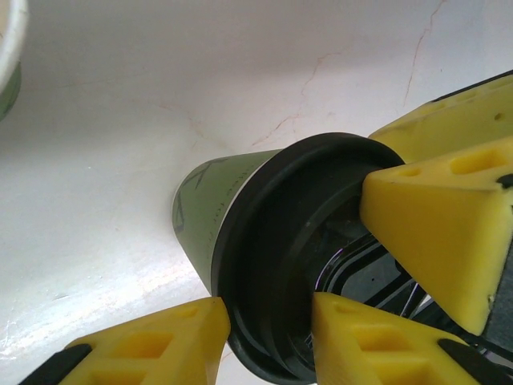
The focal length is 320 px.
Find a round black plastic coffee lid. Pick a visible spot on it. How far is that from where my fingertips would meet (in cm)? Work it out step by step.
Where the fingertips would meet: at (262, 309), depth: about 9.4 cm
Round black plastic coffee lid: at (337, 156), depth: about 10.0 cm
Forward = object depth - fingertip depth = 10.0 - 9.4 = 0.6 cm
Right of the fingertips: about 2.4 cm
Down from the fingertips: about -4.6 cm
Straight-line distance = sqrt(forward^2 + right^2 + down^2) = sqrt(0.6^2 + 2.4^2 + (-4.6)^2) = 5.2 cm
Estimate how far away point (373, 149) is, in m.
0.105
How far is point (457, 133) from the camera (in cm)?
11.3
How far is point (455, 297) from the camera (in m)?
0.066
